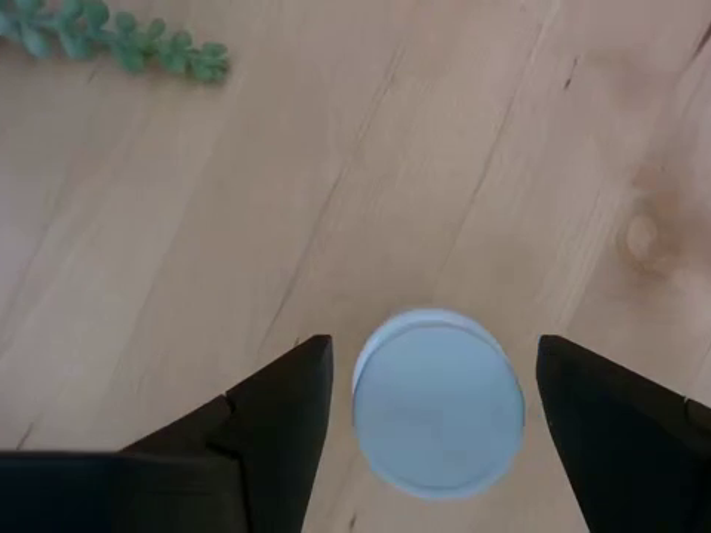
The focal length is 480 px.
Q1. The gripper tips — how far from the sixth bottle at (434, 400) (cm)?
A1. 1.3 cm

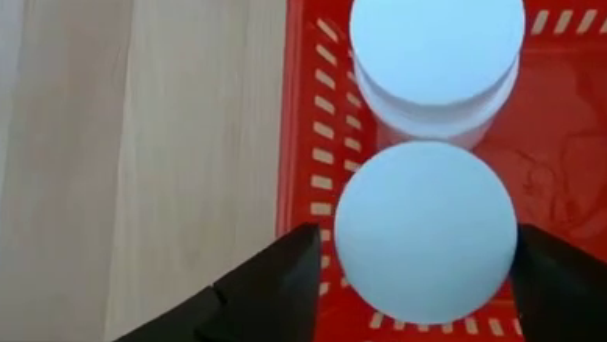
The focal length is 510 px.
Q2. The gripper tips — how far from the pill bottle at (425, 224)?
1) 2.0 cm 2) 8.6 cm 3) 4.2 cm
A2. 1)

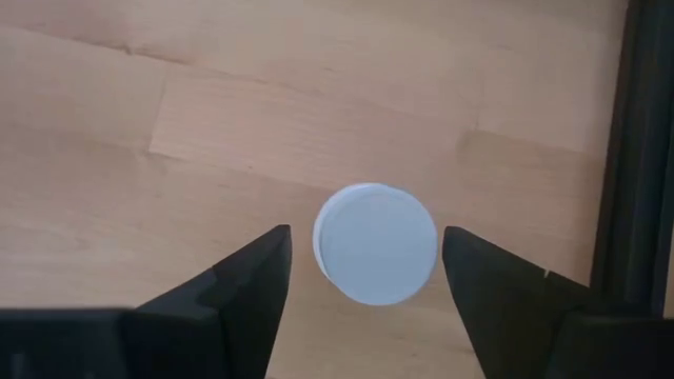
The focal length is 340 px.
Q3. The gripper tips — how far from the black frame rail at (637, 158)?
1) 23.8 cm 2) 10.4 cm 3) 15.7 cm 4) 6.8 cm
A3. 3)

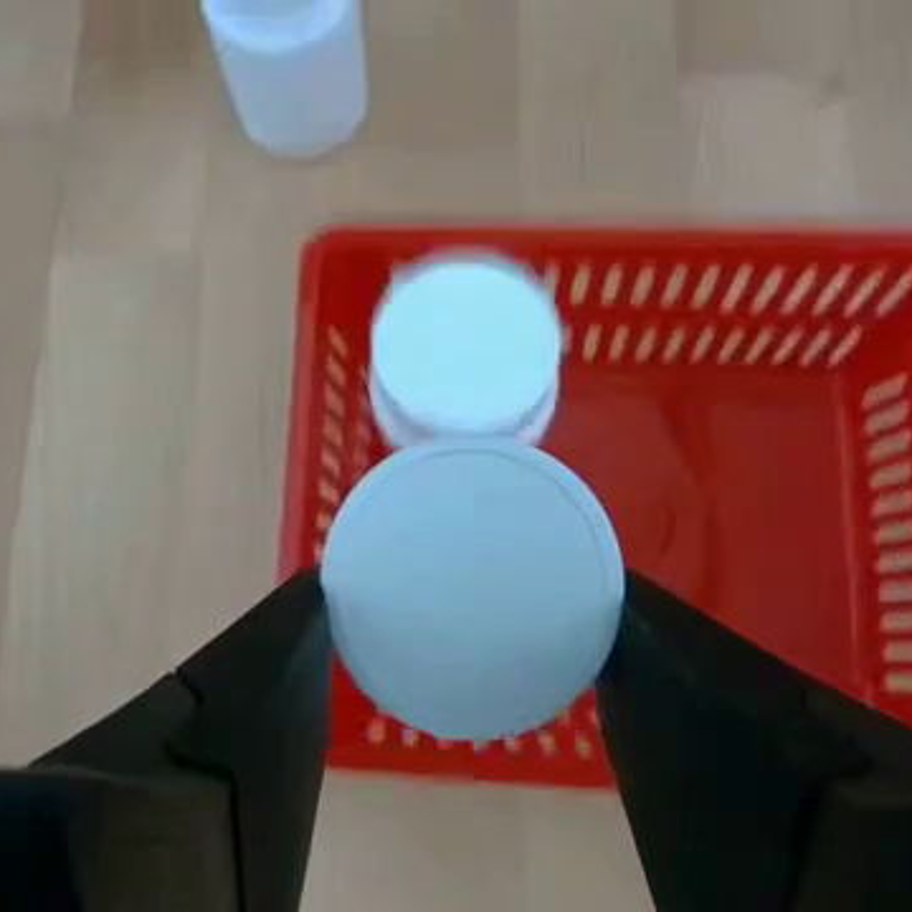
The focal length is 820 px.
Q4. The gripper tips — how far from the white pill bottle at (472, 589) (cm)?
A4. 1.8 cm

